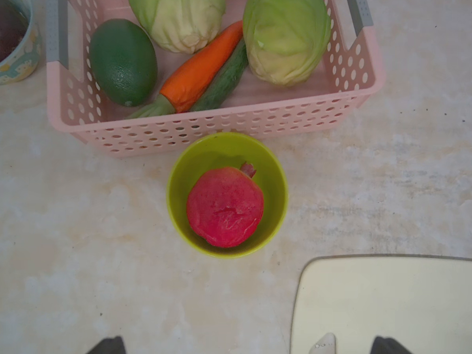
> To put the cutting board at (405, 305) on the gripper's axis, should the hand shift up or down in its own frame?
Down.
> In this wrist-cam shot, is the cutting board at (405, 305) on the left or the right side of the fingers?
Right.
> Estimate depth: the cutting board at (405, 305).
27.0 cm.
